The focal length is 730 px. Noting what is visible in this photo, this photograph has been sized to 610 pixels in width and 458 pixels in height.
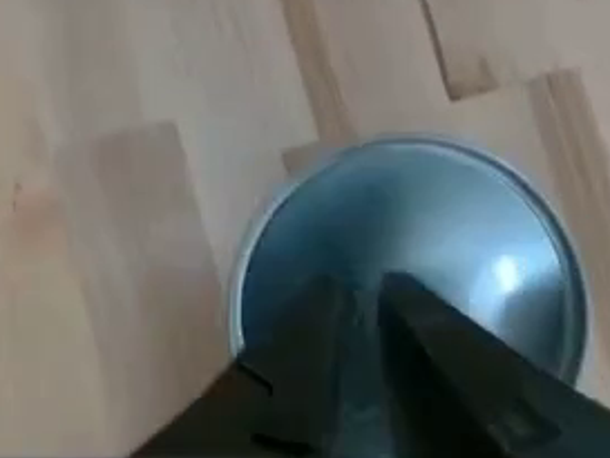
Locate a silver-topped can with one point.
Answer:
(410, 273)

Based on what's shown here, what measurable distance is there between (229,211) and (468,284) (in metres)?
0.118

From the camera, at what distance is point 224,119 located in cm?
23.7

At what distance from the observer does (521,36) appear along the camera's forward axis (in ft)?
0.770

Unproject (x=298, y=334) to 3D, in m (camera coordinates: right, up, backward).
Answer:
(-0.001, -0.012, -0.084)

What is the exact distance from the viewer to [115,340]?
0.235m

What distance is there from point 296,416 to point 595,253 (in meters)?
0.188

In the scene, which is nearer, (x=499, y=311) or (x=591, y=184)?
(x=499, y=311)

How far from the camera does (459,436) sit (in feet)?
0.232

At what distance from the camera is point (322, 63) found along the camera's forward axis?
0.778 feet

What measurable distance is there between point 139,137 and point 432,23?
103 millimetres

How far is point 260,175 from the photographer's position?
236 millimetres

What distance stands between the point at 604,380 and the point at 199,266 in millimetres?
132

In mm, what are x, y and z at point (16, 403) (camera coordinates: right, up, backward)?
(-92, -56, -235)

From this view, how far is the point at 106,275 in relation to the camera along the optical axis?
236 millimetres

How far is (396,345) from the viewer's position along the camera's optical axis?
0.302ft

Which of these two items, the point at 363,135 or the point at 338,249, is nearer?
the point at 338,249

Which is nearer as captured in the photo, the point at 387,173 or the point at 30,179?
the point at 387,173
